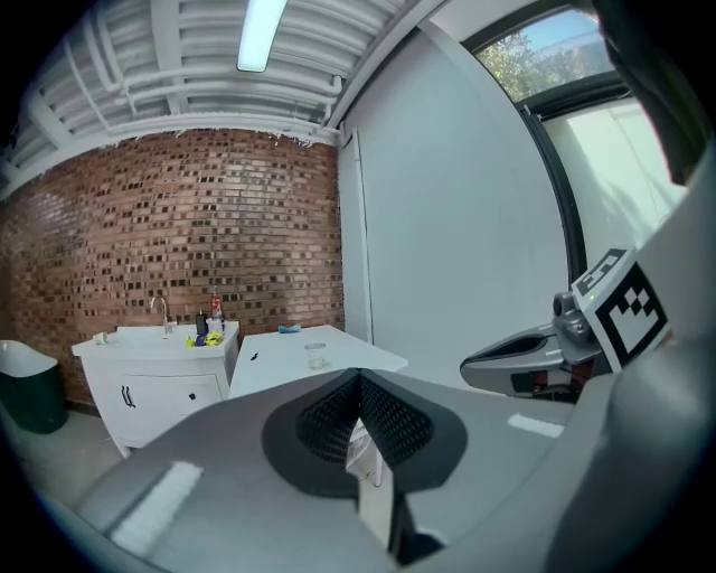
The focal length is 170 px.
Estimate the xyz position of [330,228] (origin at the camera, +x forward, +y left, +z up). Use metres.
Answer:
(1.426, 0.240, 0.507)

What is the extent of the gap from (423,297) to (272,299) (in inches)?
40.70

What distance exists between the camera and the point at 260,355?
26.06 inches

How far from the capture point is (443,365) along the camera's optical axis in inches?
26.24

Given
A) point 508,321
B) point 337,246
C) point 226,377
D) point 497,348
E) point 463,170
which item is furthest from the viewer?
point 337,246

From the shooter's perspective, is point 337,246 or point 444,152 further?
point 337,246

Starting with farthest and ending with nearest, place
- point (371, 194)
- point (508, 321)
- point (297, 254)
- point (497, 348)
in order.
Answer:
point (297, 254)
point (371, 194)
point (508, 321)
point (497, 348)

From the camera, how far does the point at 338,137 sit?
142.4 centimetres

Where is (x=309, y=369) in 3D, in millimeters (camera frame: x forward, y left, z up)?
(549, 172, -296)

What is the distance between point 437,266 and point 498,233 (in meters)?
0.28

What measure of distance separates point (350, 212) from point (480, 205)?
38.79 inches

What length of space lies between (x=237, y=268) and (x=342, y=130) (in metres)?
1.64

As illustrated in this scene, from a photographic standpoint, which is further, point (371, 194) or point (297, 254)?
point (297, 254)

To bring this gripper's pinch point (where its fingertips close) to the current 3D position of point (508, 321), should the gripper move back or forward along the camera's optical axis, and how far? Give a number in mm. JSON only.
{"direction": "forward", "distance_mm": 339}

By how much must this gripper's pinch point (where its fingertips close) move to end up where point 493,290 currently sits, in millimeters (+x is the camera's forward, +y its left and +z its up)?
(384, -465, 40)

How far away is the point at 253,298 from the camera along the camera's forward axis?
111.0 centimetres

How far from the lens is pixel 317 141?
54.15 inches

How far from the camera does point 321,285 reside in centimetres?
137.2

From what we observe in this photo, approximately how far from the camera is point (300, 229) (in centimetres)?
129.6

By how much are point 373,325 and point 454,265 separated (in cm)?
65.9

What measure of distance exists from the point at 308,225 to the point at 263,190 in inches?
18.47

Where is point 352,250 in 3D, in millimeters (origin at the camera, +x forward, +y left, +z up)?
(1290, 39, 283)

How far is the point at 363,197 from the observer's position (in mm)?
1125

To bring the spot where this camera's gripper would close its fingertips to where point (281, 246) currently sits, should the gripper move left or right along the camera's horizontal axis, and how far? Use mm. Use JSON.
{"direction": "left", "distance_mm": 600}

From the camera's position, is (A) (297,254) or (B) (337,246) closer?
(A) (297,254)

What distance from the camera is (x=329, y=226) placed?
4.662 feet

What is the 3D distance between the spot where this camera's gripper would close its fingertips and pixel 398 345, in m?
0.87
